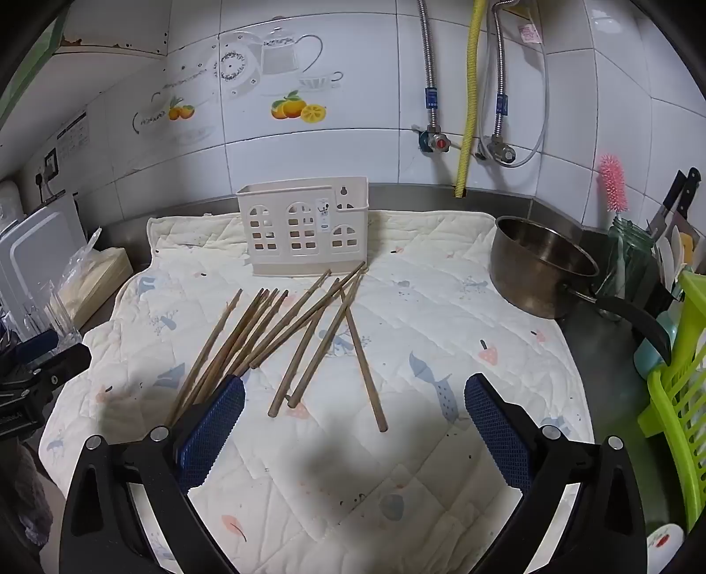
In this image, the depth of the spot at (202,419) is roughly 7.2 cm.
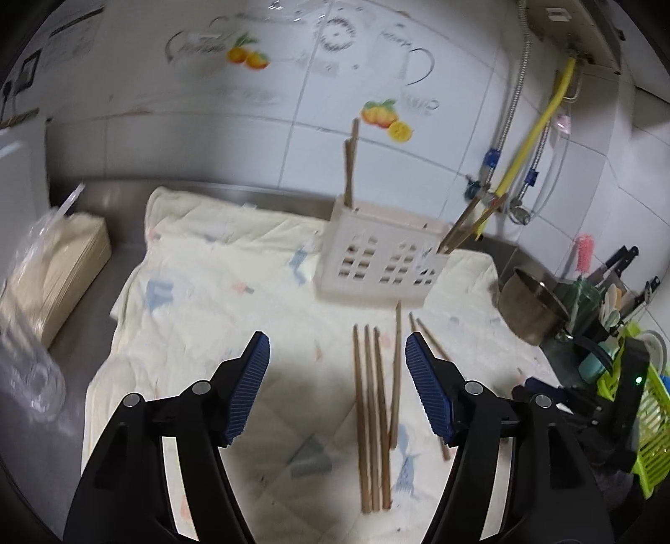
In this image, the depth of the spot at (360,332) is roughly 34.0 cm.
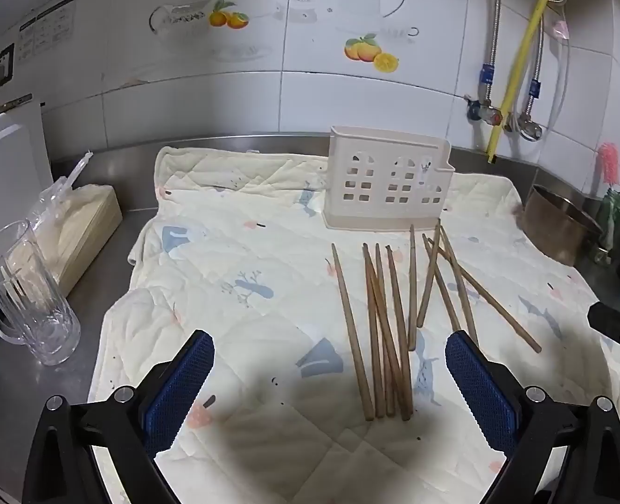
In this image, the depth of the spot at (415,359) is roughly 24.4 cm.
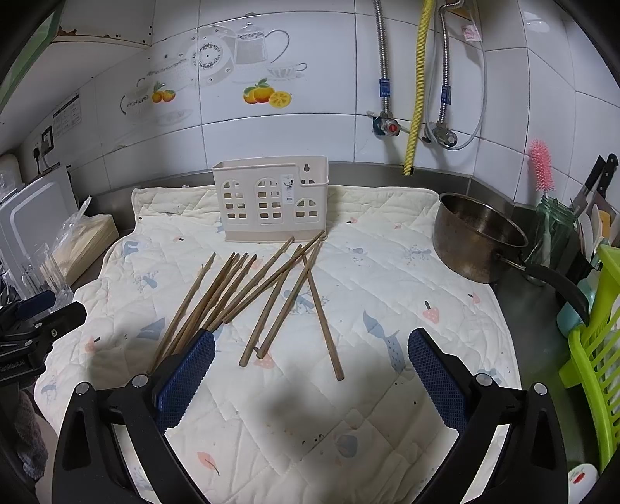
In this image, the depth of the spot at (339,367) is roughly 22.8 cm.
